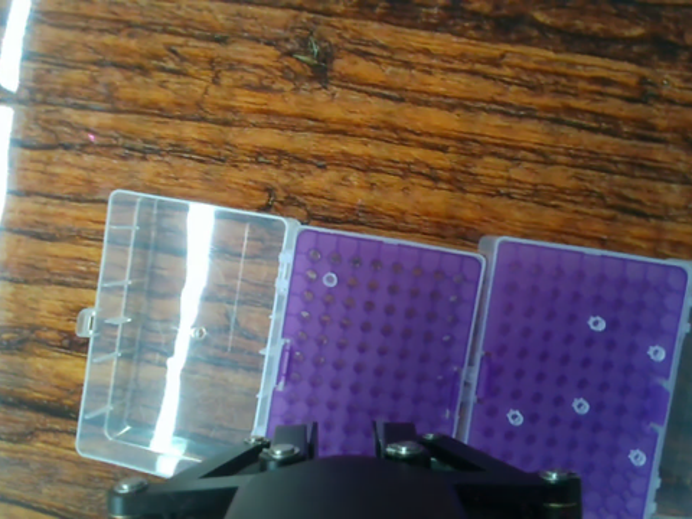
The distance between the lens and the surface at (372, 299) is 28 centimetres.
The extra depth of the surface at (265, 297) over the surface at (537, 280) is 5 centimetres.
The estimated depth of the surface at (650, 492) from the camera is 28 centimetres.
From the viewpoint of this photo, the surface at (276, 382) is 28 centimetres away.
